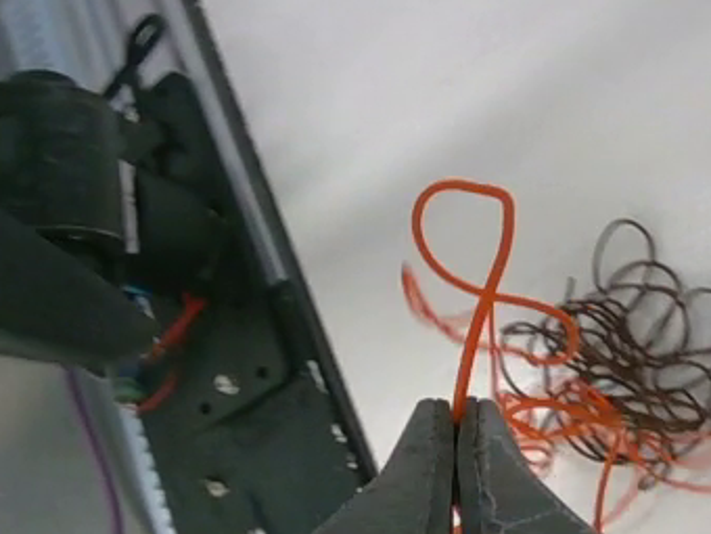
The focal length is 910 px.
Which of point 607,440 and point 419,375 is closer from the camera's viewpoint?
point 607,440

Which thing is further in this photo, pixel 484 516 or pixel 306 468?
pixel 306 468

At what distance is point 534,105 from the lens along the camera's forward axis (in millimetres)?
414

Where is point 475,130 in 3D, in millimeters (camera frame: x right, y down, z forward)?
(58, -64, 428)

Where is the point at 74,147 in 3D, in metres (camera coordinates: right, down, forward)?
(-0.116, -0.049, 0.397)

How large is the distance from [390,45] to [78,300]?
35.1cm

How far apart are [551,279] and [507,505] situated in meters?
0.31

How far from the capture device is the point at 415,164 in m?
0.44

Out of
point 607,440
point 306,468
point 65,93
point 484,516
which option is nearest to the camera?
point 484,516

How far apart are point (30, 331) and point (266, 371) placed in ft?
1.10

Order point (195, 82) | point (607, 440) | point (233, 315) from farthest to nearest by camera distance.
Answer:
point (195, 82) → point (233, 315) → point (607, 440)

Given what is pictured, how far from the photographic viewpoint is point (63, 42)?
0.60 meters

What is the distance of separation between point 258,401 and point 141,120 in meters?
0.18

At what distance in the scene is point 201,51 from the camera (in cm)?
53.6

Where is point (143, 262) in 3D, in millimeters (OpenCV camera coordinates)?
(-100, -1, 451)

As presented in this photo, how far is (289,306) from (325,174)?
0.230 feet

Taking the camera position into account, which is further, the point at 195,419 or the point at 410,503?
the point at 195,419

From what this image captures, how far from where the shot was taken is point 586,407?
1.218ft

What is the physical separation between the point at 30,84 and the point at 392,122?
6.44 inches

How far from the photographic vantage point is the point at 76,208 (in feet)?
1.27

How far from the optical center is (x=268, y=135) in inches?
19.60

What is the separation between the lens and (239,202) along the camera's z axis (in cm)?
49.3

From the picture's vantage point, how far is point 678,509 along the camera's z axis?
34.6 cm
